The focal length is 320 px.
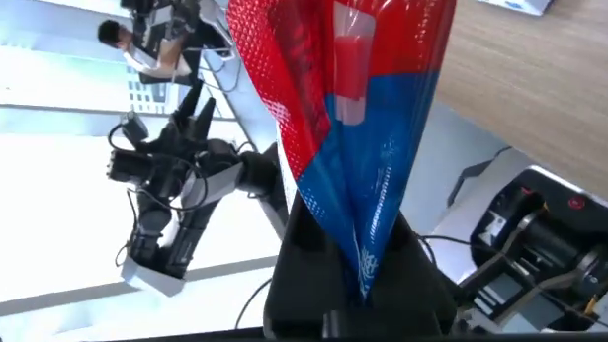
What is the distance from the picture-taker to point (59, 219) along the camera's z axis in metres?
1.823

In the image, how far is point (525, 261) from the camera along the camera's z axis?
89.1cm

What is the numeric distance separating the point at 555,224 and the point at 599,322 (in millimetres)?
245

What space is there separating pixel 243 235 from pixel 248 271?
0.926ft

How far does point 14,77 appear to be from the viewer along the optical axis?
2495 mm

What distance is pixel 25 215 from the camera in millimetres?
1768

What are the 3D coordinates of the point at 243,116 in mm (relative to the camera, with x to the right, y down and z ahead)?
(-530, -482, 2855)

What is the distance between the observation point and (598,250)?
763mm

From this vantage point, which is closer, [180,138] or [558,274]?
[180,138]

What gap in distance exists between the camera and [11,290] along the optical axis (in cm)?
156.2

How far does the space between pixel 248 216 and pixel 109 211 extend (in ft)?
2.878

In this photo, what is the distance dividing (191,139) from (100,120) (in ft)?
8.417

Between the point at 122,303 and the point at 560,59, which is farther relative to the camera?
the point at 122,303

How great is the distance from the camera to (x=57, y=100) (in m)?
2.640

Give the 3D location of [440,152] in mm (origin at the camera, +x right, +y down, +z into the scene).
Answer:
(560, -75, 1328)

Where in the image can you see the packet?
[357, 142]

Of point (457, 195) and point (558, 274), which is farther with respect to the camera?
point (457, 195)

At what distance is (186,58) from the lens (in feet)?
9.034
